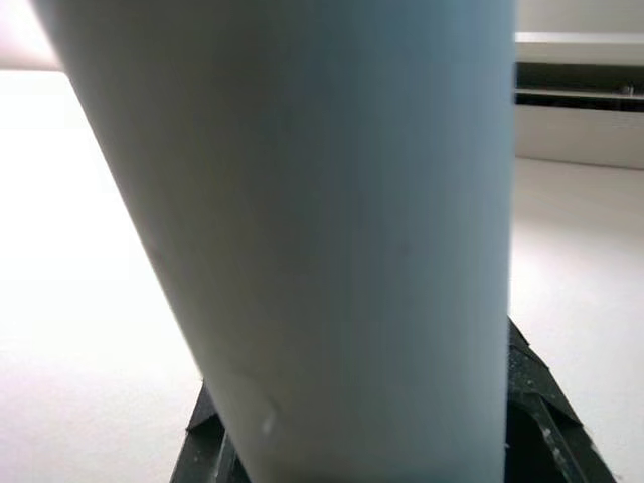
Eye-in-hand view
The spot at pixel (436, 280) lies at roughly 6.1 cm from the camera.
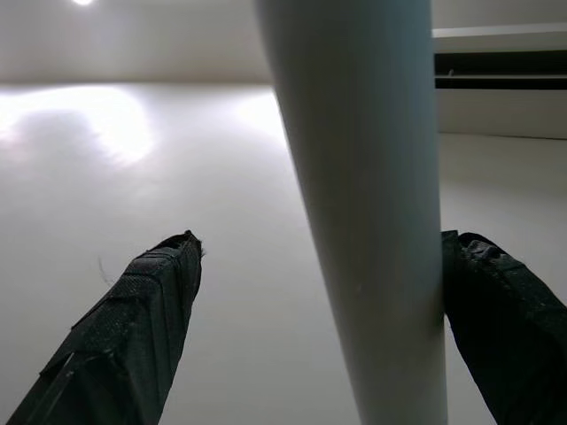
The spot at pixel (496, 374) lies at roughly 7.2 cm from the camera.
